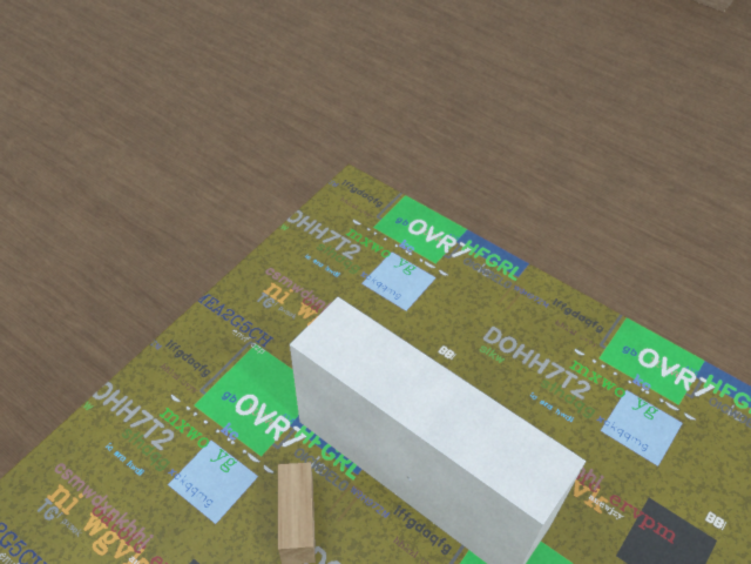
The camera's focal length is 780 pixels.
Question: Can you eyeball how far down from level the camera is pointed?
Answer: 53°

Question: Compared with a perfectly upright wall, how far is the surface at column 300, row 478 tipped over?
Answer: 90°

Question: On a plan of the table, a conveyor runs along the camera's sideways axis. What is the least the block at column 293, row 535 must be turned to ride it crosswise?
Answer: 6°

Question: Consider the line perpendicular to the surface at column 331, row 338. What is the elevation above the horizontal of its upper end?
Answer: 90°

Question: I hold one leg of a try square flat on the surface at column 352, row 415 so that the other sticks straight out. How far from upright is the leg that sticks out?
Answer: 90°

